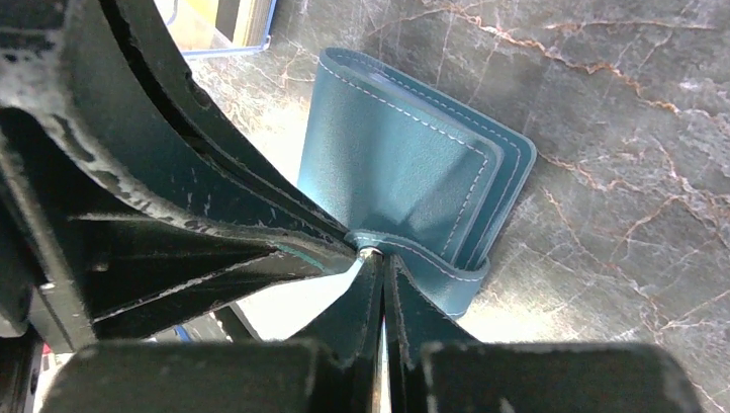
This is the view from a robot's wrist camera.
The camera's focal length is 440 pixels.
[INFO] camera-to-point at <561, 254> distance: 12.8 centimeters
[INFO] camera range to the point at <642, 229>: 11.1 centimeters
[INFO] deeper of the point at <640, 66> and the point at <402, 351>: The point at <640, 66>
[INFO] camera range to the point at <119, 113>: 6.4 centimeters
